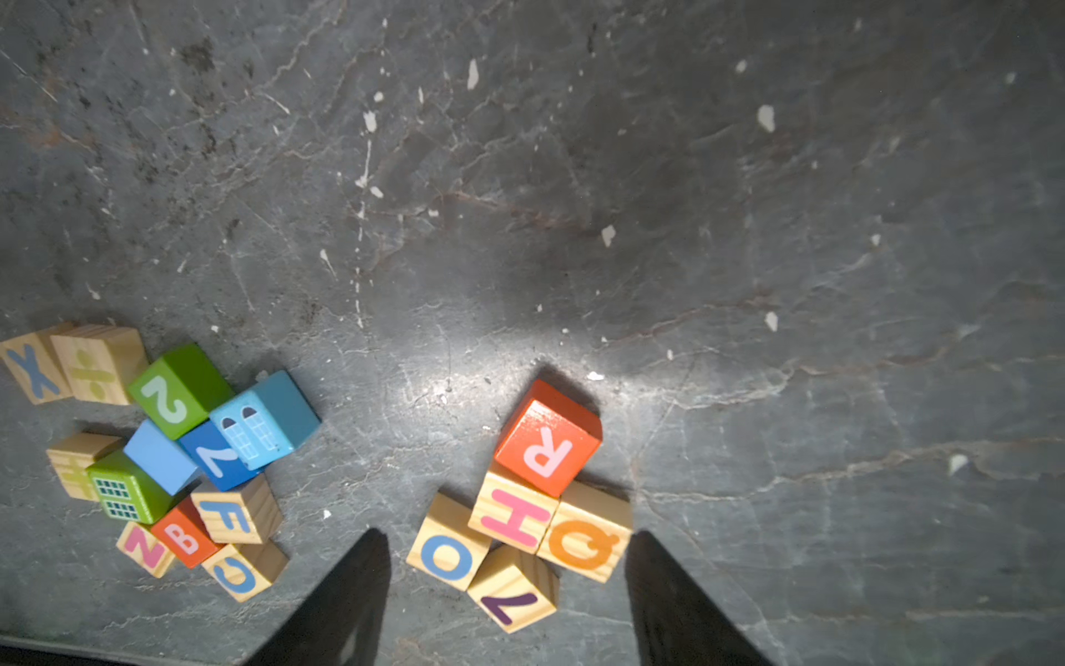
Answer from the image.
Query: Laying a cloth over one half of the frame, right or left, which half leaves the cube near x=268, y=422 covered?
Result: left
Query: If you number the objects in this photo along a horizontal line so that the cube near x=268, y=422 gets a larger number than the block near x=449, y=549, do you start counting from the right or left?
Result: right
